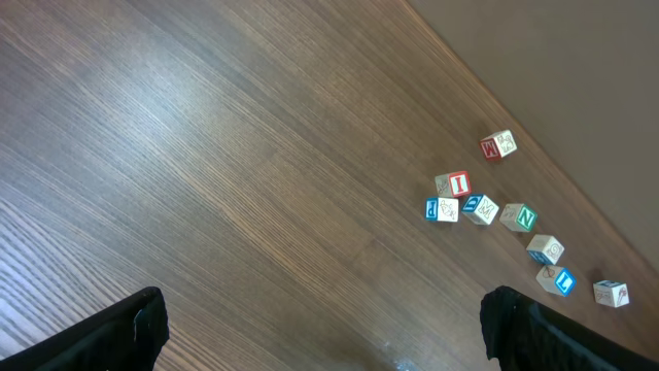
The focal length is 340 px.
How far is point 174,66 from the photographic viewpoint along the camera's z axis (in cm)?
38.5

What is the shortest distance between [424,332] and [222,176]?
328mm

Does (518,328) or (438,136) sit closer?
(518,328)

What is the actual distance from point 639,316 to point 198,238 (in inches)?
27.55

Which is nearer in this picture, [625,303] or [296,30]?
[296,30]

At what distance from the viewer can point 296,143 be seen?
1.362 feet

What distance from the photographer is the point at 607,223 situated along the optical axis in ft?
1.79

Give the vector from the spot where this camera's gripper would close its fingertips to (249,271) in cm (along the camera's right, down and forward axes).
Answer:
(-9.4, 6.5, 29.3)

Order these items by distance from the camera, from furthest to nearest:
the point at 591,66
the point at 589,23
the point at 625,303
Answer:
the point at 625,303, the point at 591,66, the point at 589,23

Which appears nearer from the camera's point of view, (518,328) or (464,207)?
(518,328)

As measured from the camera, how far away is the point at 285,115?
415 millimetres

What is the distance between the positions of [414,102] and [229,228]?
0.30 m

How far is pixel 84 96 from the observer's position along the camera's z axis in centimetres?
35.8

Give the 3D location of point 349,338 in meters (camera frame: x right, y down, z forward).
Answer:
(0.023, 0.189, 0.414)

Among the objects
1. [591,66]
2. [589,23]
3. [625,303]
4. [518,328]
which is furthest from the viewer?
[625,303]

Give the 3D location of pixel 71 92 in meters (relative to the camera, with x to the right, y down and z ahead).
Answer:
(-0.278, -0.101, 0.355)

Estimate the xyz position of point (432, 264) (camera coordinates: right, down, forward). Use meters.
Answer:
(0.138, 0.105, 0.453)

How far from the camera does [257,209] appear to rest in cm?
39.7

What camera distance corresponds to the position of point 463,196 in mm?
468

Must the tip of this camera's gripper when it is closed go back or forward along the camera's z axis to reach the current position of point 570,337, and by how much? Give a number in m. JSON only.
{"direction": "back", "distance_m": 0.030}

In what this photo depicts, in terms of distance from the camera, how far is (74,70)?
35.7 centimetres

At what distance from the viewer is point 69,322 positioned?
33.8 centimetres

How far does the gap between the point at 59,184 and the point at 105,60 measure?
0.14m

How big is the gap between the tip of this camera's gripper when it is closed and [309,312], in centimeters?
33.1

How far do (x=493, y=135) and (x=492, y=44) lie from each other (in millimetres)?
121

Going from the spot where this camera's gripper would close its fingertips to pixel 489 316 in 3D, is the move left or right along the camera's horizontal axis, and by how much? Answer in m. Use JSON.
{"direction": "right", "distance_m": 0.047}

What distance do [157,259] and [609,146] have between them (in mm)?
591
